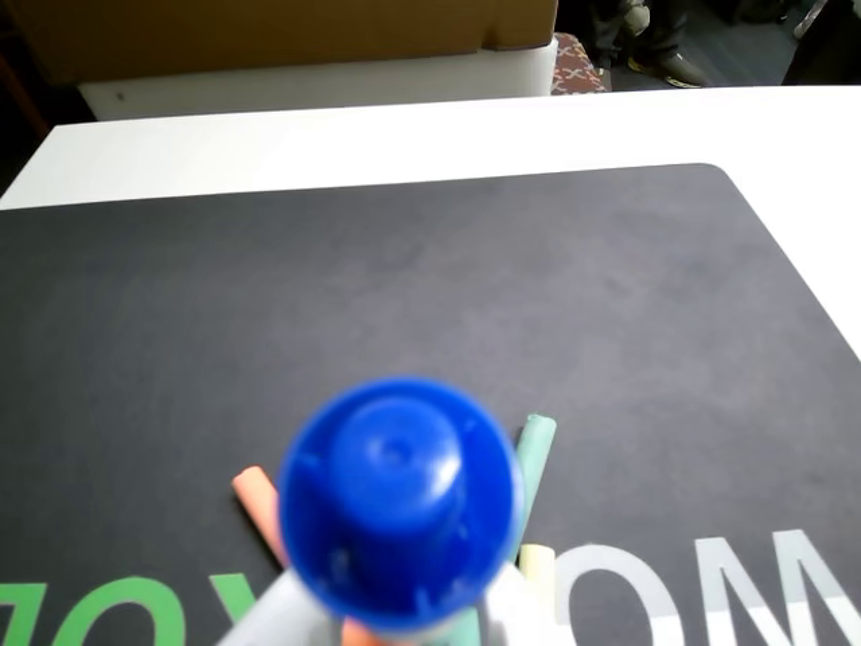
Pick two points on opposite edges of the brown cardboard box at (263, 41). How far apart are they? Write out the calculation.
Physical size ≈ 38.9 cm
Edges: (27, 41), (549, 41)
Size in pixels = 549 - 27 = 522 px
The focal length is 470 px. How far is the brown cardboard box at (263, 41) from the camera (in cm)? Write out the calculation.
Distance = focal length * physical size / size in pixels = 470 * 38.9 / 522 = 35.0 cm
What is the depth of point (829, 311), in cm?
18.3
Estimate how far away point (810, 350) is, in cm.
17.3
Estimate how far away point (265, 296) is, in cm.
19.7
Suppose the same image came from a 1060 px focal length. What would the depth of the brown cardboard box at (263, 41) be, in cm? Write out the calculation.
Distance = focal length * physical size / size in pixels = 1060 * 38.9 / 522 = 79.0 cm
